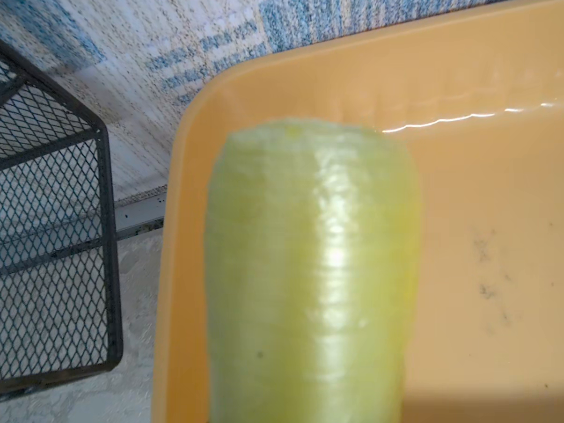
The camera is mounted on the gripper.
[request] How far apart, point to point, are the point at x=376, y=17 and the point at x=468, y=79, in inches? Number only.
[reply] 2.4
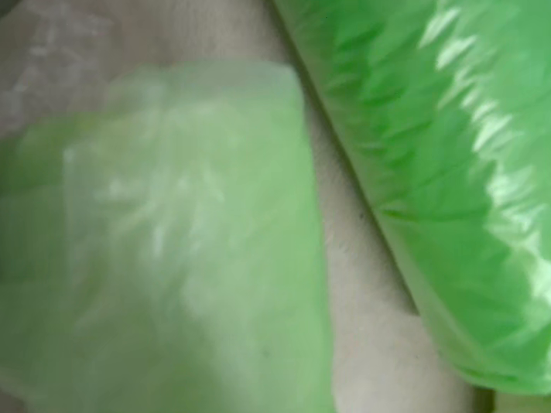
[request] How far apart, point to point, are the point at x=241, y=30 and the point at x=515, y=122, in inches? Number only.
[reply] 2.1
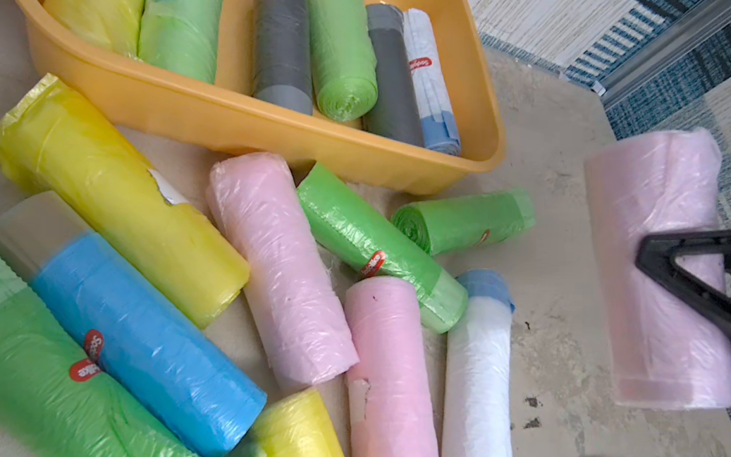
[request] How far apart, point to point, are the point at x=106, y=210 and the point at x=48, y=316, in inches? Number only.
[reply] 2.2
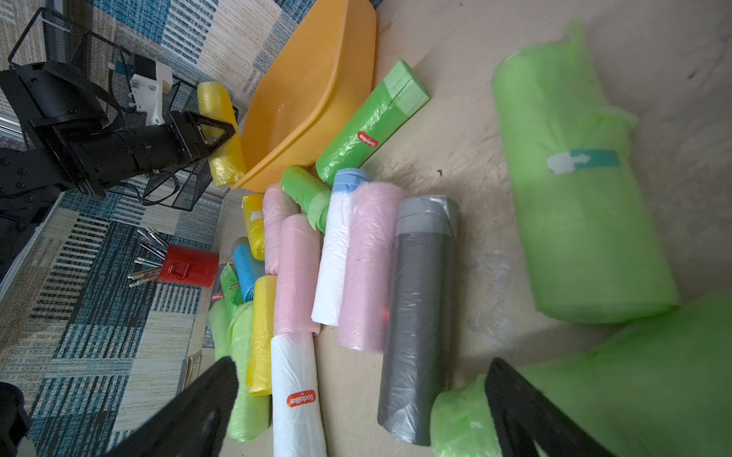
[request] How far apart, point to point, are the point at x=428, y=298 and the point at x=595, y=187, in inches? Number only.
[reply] 4.0
